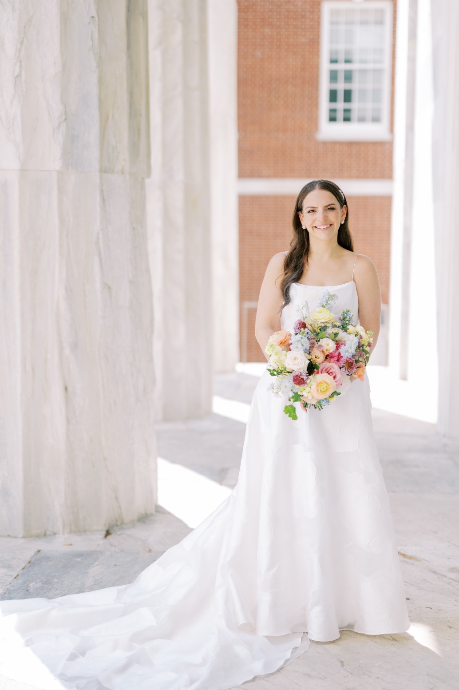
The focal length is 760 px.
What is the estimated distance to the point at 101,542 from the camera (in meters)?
4.95

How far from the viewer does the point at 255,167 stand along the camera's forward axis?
60.7 ft

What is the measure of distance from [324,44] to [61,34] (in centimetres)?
1491

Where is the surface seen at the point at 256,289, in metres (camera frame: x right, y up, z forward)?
(0.66, 1.36, 18.66)

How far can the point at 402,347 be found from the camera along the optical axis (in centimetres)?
1193

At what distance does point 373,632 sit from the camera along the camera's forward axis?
11.8ft

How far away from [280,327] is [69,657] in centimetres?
186

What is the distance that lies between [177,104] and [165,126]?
280 mm

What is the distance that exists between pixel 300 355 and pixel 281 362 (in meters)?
0.11

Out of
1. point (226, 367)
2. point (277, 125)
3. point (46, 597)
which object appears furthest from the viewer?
point (277, 125)

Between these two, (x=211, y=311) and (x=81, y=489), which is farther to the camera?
(x=211, y=311)

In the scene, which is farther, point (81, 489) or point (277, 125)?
point (277, 125)

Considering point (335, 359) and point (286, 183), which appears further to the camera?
point (286, 183)

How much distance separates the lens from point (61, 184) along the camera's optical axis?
4873 mm

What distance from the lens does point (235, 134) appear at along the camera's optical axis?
1381 cm

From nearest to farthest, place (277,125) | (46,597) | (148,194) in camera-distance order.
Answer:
(46,597) → (148,194) → (277,125)

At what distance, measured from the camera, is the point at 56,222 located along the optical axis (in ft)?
16.0

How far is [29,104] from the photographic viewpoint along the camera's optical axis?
476cm

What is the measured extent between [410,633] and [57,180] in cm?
336

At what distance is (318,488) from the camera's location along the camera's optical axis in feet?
11.7

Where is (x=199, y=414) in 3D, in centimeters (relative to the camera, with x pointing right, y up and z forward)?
(-36, -83, 914)

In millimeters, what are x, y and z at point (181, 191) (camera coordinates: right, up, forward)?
(-556, 1769, 8798)

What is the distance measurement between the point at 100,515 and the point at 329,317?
252 cm
